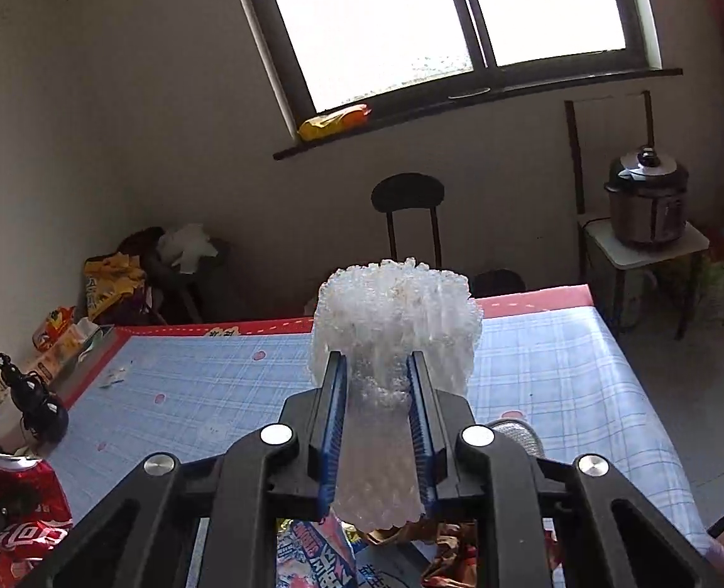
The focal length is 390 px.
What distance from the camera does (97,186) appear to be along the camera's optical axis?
1.29 meters

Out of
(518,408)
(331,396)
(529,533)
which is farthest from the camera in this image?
(518,408)

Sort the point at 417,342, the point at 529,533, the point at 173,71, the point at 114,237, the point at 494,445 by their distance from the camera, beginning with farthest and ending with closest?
the point at 114,237
the point at 173,71
the point at 417,342
the point at 494,445
the point at 529,533

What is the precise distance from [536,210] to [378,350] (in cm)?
139.3

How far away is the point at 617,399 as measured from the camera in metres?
0.35

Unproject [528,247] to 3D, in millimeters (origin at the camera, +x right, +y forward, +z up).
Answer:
(649, 1405, 172)

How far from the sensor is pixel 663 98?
0.95 m

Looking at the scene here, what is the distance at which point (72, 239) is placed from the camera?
1160 mm

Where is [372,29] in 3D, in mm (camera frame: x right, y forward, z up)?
(34, 1140, 933)

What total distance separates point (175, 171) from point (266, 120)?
0.46 meters

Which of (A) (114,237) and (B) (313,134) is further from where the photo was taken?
(A) (114,237)

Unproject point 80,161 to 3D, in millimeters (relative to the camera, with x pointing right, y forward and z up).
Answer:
(-1149, 1197, 509)

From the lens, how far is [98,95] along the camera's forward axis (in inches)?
47.59

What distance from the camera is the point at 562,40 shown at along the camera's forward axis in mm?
1062

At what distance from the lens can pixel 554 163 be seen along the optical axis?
119.7cm

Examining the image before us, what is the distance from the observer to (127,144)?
4.379 feet

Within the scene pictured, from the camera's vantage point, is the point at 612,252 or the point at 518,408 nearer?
the point at 518,408

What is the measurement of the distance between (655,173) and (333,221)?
111.5 centimetres

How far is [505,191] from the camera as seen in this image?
4.219 ft

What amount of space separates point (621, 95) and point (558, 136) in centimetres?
30.6

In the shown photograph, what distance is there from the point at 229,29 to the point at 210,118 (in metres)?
0.34

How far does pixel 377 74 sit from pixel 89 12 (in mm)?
1307

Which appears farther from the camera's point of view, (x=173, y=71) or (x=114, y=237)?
(x=114, y=237)
